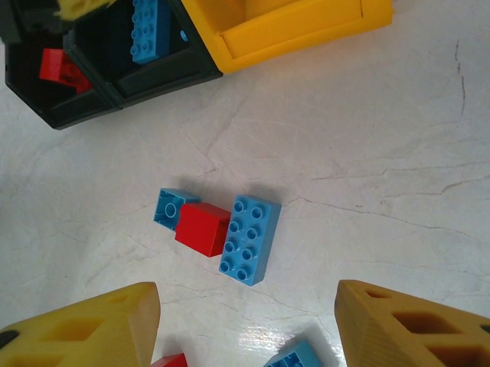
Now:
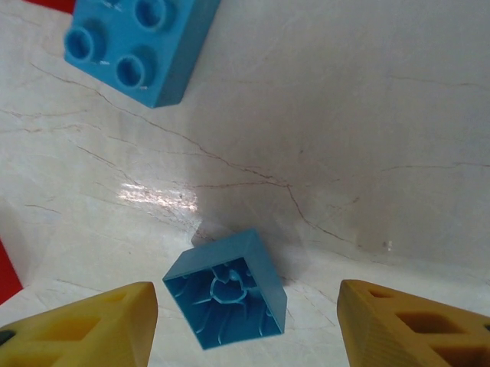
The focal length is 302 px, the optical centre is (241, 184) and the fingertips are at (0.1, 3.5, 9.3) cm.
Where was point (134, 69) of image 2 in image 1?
[242, 273]
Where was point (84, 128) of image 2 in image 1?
[224, 294]
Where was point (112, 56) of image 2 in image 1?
[235, 269]
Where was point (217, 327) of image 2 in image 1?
out of view
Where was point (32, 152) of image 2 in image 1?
[202, 307]
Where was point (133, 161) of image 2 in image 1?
[246, 308]
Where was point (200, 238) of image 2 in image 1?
[282, 348]
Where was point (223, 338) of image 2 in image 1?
out of view
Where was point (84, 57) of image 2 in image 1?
[226, 271]
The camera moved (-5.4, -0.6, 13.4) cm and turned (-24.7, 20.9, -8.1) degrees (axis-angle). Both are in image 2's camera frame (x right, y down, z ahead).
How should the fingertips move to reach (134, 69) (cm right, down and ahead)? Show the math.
In image 1: (242, 273)
Lens distortion: small
With the camera's turn undone = (242, 273) rotated by (24.7, -20.9, 8.1) degrees = (123, 131)
Parallax in y = 131 − 69 = 62 px
Pixels from centre = 131 − 184 = -53 px
Depth = (focal length × move down − pixels from centre × move ahead) / parallax = (302 × (-0.6) − (-53) × 13.4) / 62 = (-181.2 − (-710.2)) / 62 = 529 / 62 = 8.5 cm
Right of the camera = (x − centre x) × depth / focal length = (134 − 241) × 8.5 / 302 = -3.0 cm
Down from the camera = (y − centre y) × depth / focal length = (69 − 184) × 8.5 / 302 = -3.2 cm
Offset = (right, down, depth) − fingertips = (-3.0, -3.2, 8.5) − (0.1, 3.5, 9.3) = (-3.1, -6.7, -0.8) cm
If I closed now, would that point be between the fingertips? no
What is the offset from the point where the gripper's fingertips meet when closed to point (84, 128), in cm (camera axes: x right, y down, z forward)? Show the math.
In image 1: (224, 294)
Lens distortion: small, but the shift is too small to rely on once the turn is undone
Estimated depth ≈ 11.6 cm
Right of the camera = (x − centre x) × depth / focal length = (84 − 241) × 11.6 / 302 = -6.0 cm
Down from the camera = (y − centre y) × depth / focal length = (128 − 184) × 11.6 / 302 = -2.2 cm
Offset = (right, down, depth) − fingertips = (-6.0, -2.2, 11.6) − (0.1, 3.5, 9.3) = (-6.1, -5.7, 2.3) cm
If I closed now, would that point be between the fingertips? no
